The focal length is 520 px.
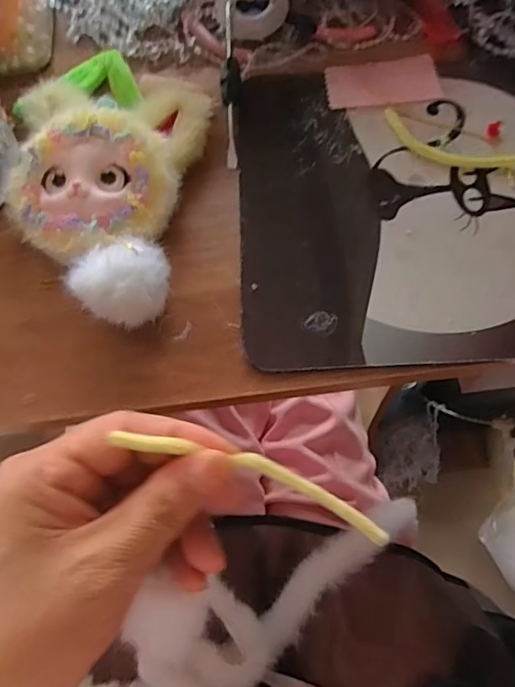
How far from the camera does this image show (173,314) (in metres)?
0.281

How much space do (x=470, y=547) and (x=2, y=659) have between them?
2.767 ft

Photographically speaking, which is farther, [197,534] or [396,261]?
[396,261]

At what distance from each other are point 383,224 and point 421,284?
0.043 metres

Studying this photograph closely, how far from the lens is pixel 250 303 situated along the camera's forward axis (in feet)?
0.910

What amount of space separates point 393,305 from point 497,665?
276mm

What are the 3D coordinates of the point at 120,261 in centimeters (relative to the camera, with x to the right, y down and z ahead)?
(-6.6, -3.9, 24.9)

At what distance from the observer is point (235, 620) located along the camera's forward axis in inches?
13.68

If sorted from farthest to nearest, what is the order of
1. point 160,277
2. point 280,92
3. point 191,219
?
1. point 280,92
2. point 191,219
3. point 160,277

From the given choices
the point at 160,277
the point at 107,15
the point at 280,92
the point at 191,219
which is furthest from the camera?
the point at 107,15

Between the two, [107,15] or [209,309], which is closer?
[209,309]

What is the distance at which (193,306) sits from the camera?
0.282 metres

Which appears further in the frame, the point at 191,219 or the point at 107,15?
the point at 107,15

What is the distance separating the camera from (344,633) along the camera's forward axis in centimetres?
35.1

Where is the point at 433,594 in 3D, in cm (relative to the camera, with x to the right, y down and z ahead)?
(13.0, 18.5, 38.1)

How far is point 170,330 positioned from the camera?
10.93 inches

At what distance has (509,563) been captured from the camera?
738 mm

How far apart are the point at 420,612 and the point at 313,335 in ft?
0.768

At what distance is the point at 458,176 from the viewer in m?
0.304

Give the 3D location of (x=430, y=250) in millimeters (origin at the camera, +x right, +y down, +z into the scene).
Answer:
(96, -52, 286)

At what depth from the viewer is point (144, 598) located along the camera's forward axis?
0.194 m

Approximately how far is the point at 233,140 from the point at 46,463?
0.232 meters

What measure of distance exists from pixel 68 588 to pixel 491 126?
32.4 cm
